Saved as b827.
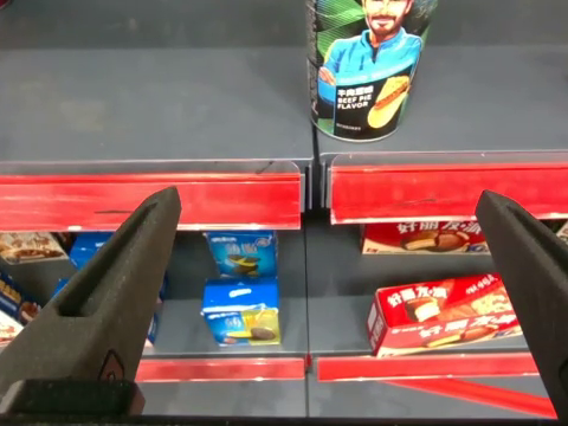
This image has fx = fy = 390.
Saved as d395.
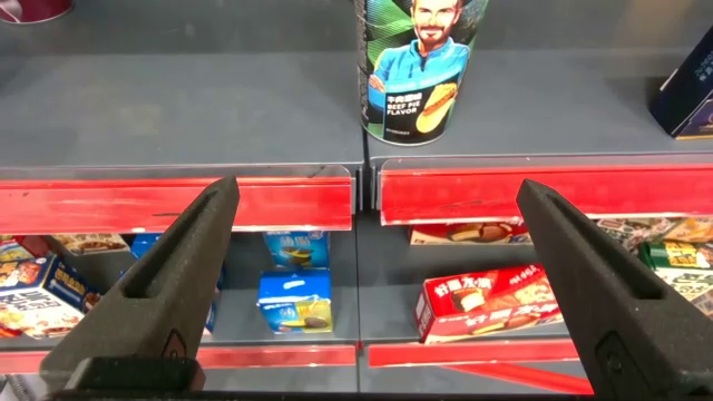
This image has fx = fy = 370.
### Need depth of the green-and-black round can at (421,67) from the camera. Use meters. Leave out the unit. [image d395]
0.210

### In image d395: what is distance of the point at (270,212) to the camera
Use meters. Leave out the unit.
0.254

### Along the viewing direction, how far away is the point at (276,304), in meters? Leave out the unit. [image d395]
0.486

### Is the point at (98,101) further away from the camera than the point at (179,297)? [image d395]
yes

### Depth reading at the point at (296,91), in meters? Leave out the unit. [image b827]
0.300

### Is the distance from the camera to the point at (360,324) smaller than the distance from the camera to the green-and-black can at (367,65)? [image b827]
no

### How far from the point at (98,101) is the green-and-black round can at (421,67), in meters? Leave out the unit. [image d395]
0.259

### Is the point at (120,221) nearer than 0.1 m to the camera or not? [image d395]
no

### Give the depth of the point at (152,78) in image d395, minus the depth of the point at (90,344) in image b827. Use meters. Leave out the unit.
0.239

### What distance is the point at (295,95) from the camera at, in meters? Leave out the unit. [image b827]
0.297

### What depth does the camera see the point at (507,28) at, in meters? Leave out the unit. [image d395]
0.353

